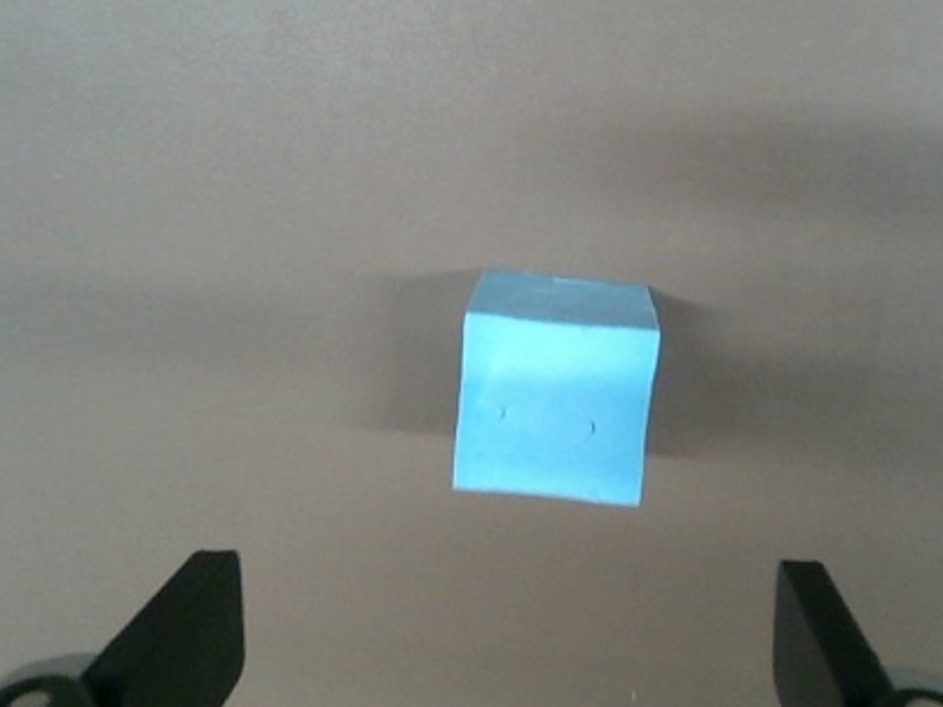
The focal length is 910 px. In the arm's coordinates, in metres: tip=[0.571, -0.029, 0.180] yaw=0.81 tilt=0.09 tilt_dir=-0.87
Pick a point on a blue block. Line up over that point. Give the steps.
Blue block: at (562, 352)
Where the gripper would land: (538, 393)
Error right in the picture: about 0.008 m
Error up in the picture: about 0.013 m
Picture right, in the arm's axes = (cos(yaw), sin(yaw)) = (cos(0.81), sin(0.81)) = (0.689, 0.724)
Picture up, in the arm's axes = (-sin(yaw), cos(yaw)) = (-0.724, 0.689)
Move = error right * picture right + error up * picture up = 0.008 * (0.689, 0.724) + 0.013 * (-0.724, 0.689) = (-0.004, 0.015) m
Goal = tip + move = (0.571, -0.029) + (-0.004, 0.015) = (0.567, -0.014) m
Distance to move = sqrt((-0.004)^2 + 0.015^2) = 0.016 m
Already lined up (within 0.02 m)? 0.016 < 0.02, so yes
